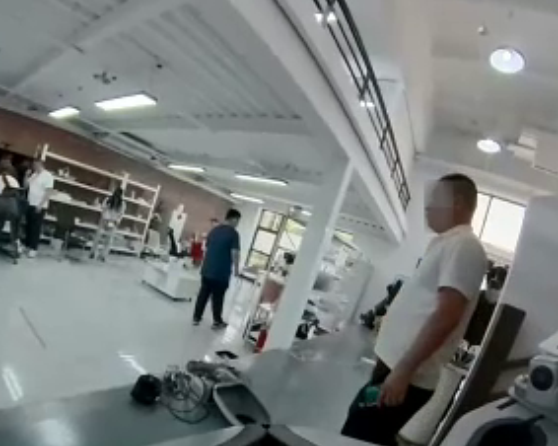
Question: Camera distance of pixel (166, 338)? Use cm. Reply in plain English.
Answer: From where the picture was taken, pixel (166, 338) is about 314 cm away.

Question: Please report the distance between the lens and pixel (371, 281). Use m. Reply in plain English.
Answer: From where the picture was taken, pixel (371, 281) is about 7.72 m away.

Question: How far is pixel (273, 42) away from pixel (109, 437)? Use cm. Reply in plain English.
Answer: Pixel (273, 42) and pixel (109, 437) are 252 cm apart.

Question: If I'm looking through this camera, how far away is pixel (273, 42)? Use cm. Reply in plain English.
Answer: Pixel (273, 42) has a depth from the camera of 192 cm.

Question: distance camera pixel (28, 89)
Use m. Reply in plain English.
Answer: From the lens, pixel (28, 89) is about 4.18 m away.

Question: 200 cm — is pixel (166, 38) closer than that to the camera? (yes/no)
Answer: no

